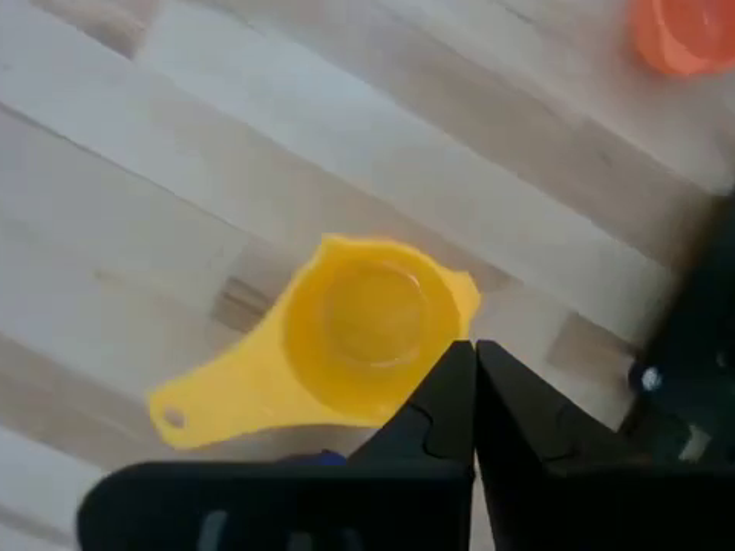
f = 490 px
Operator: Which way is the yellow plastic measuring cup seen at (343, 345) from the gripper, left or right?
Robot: Pretty sure it's left.
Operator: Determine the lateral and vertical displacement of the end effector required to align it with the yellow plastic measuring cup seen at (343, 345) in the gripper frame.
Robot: Move the gripper 5.0cm left and 5.7cm down.
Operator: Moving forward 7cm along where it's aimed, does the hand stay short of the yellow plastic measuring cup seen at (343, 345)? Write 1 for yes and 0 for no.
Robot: 1
